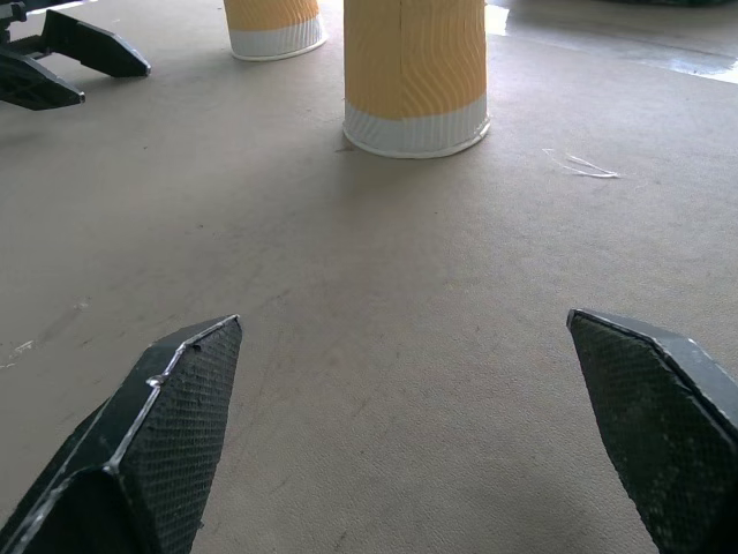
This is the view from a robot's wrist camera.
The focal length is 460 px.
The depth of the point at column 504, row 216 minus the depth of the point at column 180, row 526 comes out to 98 millimeters.
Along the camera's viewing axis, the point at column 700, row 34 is 273 millimeters out.
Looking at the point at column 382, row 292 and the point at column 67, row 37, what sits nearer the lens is the point at column 382, row 292.
